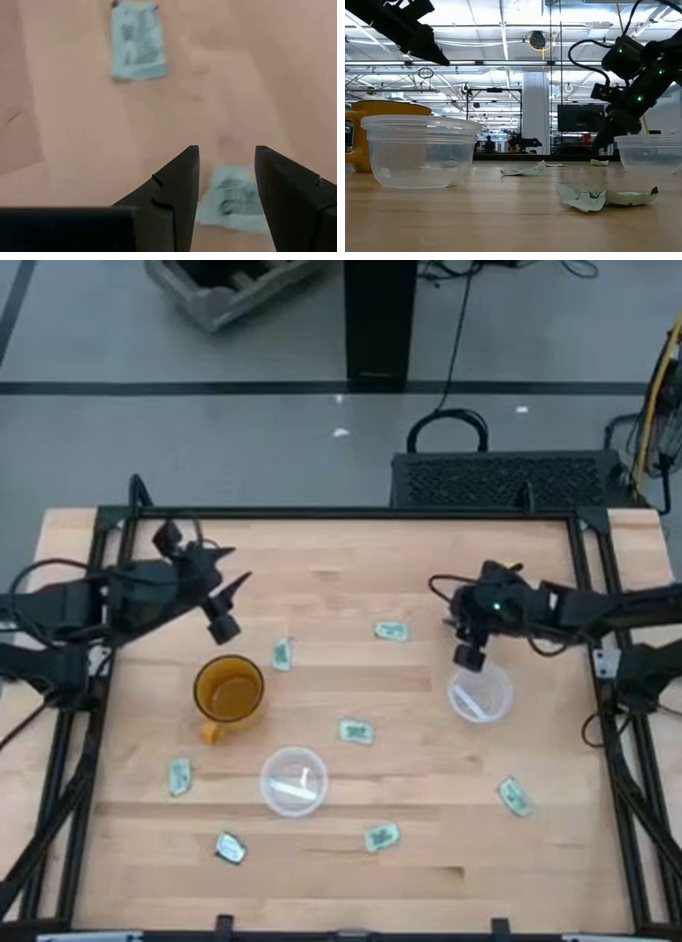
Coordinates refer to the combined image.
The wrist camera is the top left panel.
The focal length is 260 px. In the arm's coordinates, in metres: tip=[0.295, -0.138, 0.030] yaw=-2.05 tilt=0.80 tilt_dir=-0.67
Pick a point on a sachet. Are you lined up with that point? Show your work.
Sachet: pixel (229, 196)
Going straight down, the gripper lands at: (206, 175)
Offset right in the image ~ 0.014 m
Offset up in the image ~ -0.012 m
Image right, in the arm's axes = (cos(yaw), sin(yaw)) = (cos(-2.05), sin(-2.05)) = (-0.461, -0.887)
Image up, in the arm's axes = (-sin(yaw), cos(yaw)) = (0.887, -0.461)
Move = offset right * image right + offset up * image up = 0.014 * (-0.461, -0.887) + (-0.012) * (0.887, -0.461) = (-0.017, -0.007) m
New position = tip + move = (0.295, -0.138) + (-0.017, -0.007) = (0.278, -0.145) m
Length of the move = sqrt((-0.017)**2 + (-0.007)**2) = 0.018 m
Lined up (within 0.02 m)? 0.018 < 0.02, so yes
